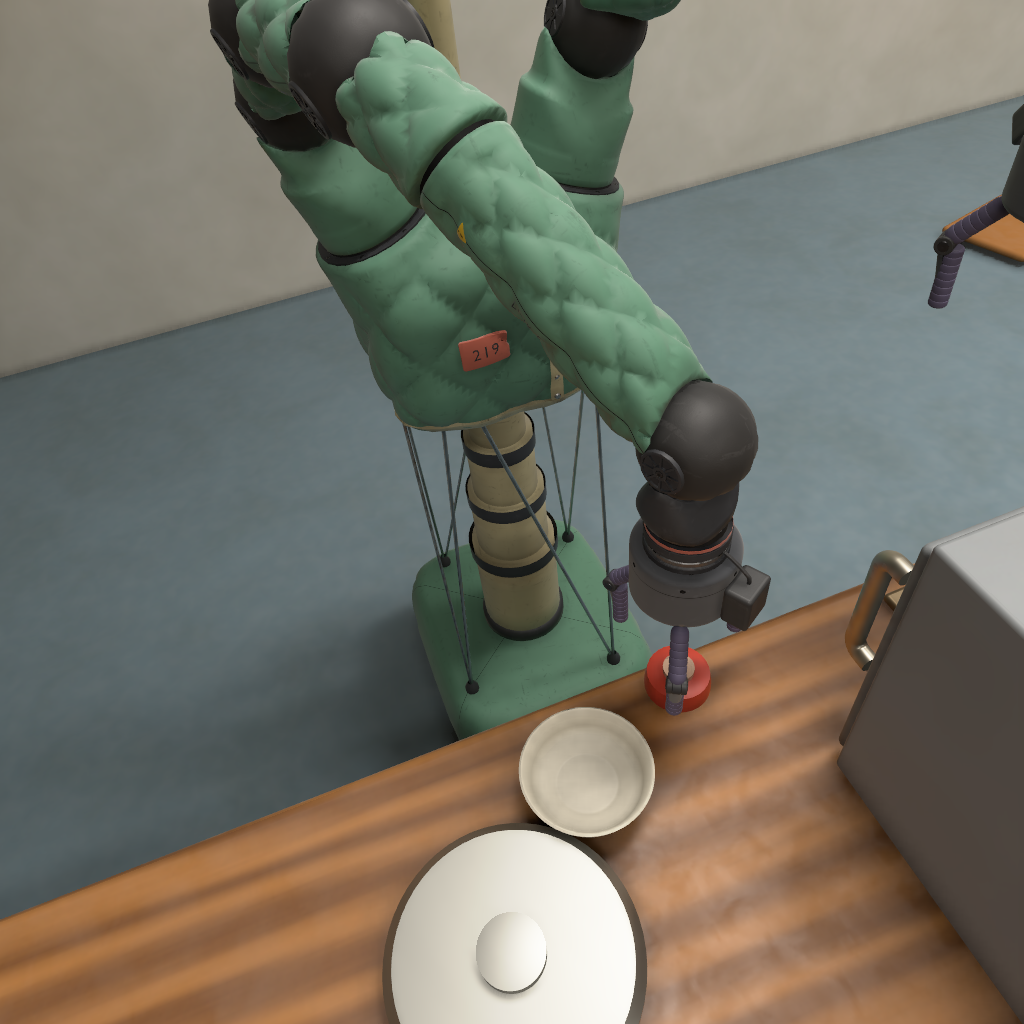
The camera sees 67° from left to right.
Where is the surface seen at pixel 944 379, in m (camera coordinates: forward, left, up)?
(2.359, -1.319, 0.404)

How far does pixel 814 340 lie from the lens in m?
2.556

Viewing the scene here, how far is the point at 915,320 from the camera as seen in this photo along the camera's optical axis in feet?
8.449

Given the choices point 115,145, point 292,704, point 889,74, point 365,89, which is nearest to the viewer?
point 365,89

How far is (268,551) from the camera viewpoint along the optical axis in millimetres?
2153

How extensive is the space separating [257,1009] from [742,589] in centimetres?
46.6

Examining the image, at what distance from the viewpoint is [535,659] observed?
1.596 m

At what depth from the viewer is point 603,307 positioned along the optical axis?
1.529 ft

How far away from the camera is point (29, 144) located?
96.42 inches

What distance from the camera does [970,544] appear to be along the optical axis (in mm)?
440

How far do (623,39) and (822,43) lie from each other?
2.908 metres

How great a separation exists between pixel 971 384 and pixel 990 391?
5.5 cm

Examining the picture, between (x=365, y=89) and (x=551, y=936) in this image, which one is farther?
(x=551, y=936)

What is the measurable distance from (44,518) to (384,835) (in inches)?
84.91

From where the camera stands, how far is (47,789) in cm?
172.4

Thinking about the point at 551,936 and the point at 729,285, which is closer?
the point at 551,936

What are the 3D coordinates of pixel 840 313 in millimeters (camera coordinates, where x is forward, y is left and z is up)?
(2644, -1123, 678)

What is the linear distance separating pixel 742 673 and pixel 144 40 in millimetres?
2667

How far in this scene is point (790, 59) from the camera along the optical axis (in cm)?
315.6

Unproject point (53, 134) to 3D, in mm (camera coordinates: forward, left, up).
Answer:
(2454, 1454, 1197)

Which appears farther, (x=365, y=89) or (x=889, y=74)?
(x=889, y=74)

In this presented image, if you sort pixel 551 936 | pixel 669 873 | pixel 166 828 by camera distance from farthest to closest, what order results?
pixel 166 828
pixel 669 873
pixel 551 936

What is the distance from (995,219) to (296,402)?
92.15 inches
